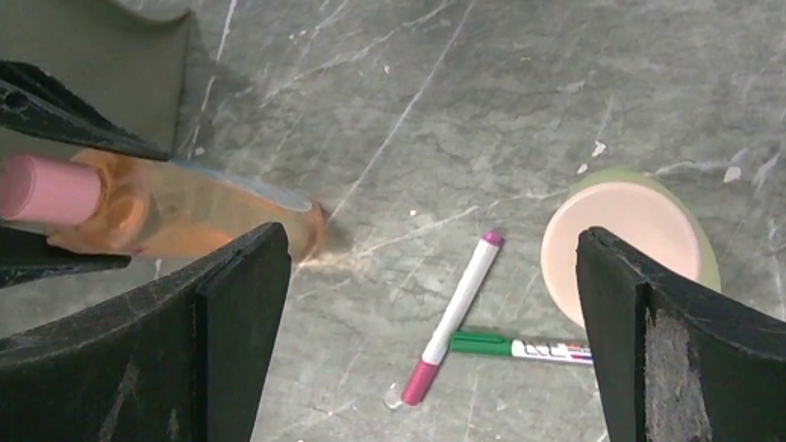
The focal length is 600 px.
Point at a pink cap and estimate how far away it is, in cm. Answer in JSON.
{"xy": [38, 189], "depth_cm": 25.7}
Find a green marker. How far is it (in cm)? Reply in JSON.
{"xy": [471, 342], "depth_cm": 36.9}
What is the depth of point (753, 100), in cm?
34.4
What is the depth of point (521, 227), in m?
0.38
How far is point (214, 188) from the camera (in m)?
0.33
